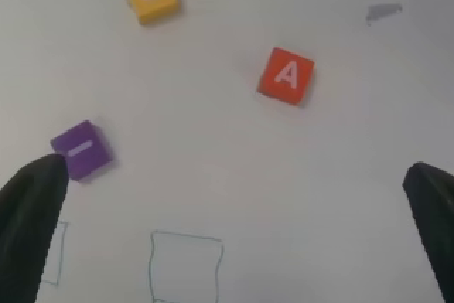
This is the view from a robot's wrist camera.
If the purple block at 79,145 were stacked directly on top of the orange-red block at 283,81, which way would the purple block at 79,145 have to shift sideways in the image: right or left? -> right
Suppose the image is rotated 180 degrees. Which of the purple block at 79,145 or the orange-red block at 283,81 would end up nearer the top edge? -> the purple block
